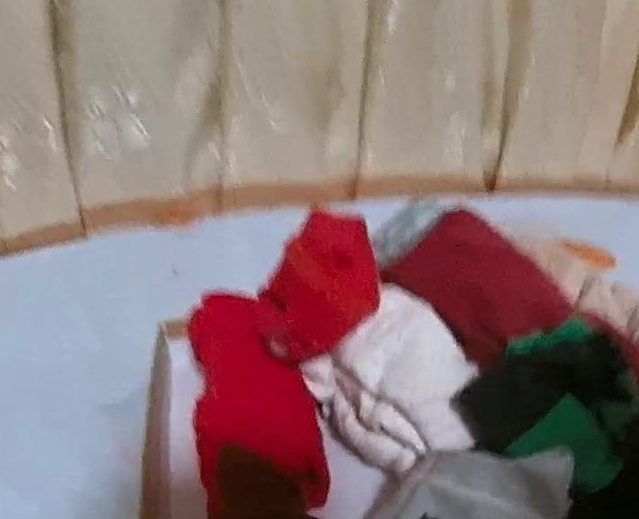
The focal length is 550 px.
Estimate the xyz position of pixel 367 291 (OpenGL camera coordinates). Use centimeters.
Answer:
(2.2, -1.5, -25.4)

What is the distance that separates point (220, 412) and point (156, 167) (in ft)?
1.389

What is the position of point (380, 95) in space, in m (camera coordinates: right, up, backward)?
(0.069, 0.195, -0.619)

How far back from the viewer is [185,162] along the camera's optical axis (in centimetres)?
59.8

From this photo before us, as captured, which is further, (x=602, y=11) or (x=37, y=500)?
(x=602, y=11)

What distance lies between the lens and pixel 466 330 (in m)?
0.257

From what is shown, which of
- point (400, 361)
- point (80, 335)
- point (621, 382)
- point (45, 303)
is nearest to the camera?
point (621, 382)

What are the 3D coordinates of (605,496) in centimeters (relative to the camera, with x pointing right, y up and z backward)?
(10.8, -8.2, -16.9)

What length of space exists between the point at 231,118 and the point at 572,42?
1.427 ft

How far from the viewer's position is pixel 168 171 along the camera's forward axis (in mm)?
595

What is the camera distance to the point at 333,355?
0.845 ft

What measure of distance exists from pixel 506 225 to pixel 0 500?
547 mm

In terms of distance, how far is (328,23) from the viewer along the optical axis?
0.576m

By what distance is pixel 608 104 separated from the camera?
671 mm

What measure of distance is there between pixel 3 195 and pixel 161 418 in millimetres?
417

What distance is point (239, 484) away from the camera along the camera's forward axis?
0.590ft

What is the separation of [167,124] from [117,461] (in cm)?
40.9

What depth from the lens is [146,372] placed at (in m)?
0.334

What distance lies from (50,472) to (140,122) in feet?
1.349

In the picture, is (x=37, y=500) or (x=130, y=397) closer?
(x=37, y=500)

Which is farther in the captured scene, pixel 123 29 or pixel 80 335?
pixel 123 29

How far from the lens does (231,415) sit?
223mm

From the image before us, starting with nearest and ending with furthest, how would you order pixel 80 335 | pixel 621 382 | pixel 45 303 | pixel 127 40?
pixel 621 382
pixel 80 335
pixel 45 303
pixel 127 40
